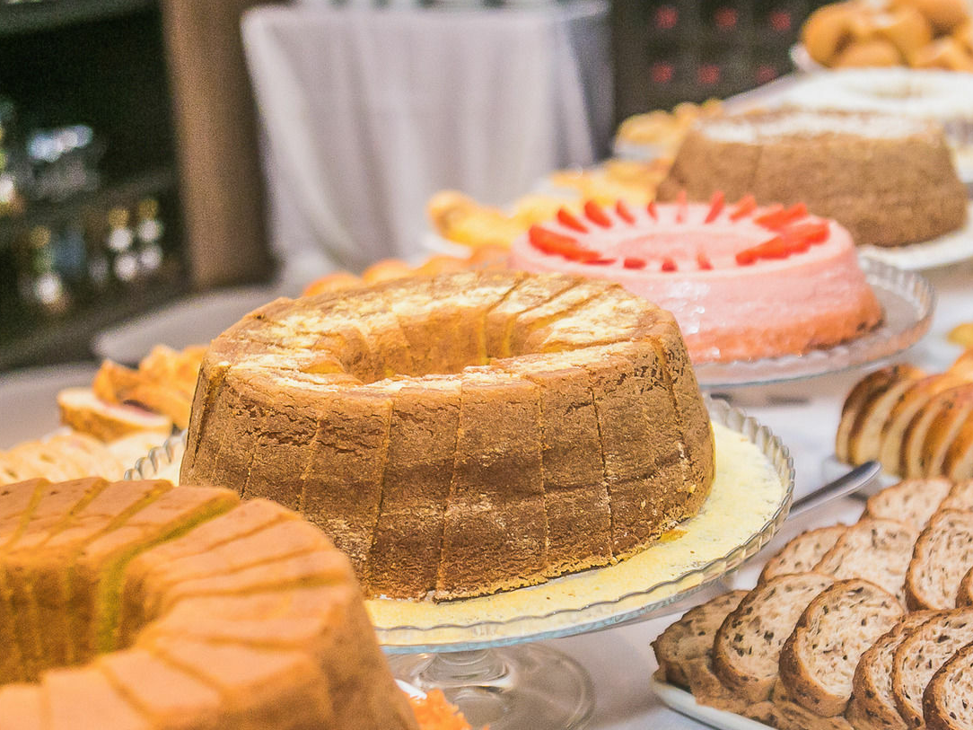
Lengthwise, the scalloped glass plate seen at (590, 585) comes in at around 12.3 inches.
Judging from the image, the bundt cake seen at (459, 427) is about 10.0 inches long.
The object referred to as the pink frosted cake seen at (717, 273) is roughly 9.4 inches long.
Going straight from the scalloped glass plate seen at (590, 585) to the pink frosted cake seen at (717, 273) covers 15.6 inches.
